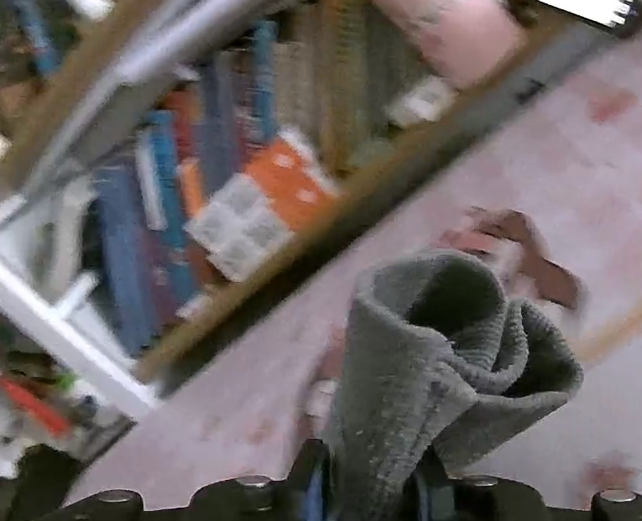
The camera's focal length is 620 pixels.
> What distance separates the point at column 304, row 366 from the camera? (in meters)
About 0.469 m from the camera.
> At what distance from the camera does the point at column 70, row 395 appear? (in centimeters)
It's 82.0 cm away.
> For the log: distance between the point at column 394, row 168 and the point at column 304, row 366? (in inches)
Straight line: 8.7 in.
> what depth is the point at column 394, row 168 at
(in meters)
The point at column 394, row 168 sits about 0.589 m away.
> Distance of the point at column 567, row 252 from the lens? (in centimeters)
I'd estimate 30.8 cm.
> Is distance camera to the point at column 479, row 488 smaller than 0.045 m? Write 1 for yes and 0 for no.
0
